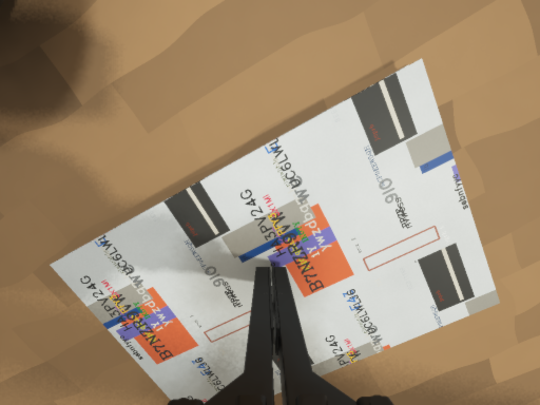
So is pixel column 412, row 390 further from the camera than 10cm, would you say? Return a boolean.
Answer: True
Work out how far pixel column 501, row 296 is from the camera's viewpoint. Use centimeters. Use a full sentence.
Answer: The range from the camera to pixel column 501, row 296 is 13.4cm.
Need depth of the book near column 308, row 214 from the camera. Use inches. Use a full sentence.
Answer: Along the camera's viewing axis, the book near column 308, row 214 is 4.3in out.
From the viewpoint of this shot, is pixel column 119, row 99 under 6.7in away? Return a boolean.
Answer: True
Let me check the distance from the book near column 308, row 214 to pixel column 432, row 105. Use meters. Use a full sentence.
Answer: From the book near column 308, row 214 to pixel column 432, row 105 it is 0.067m.
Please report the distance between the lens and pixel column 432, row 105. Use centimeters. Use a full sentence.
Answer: From where the picture was taken, pixel column 432, row 105 is about 9.7cm away.
